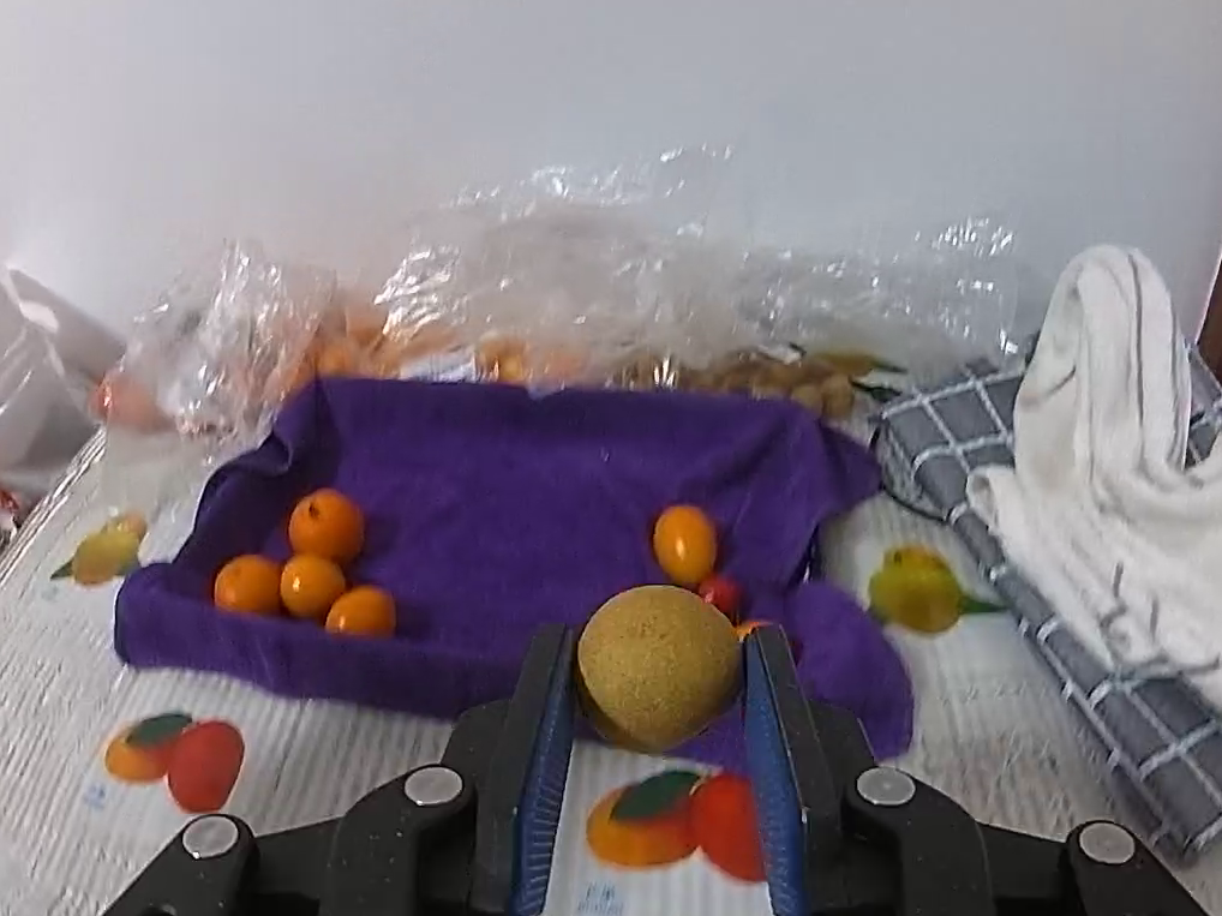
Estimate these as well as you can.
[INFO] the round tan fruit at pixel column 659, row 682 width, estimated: 0.025 m.
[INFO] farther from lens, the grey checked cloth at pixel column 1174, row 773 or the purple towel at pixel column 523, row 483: The purple towel.
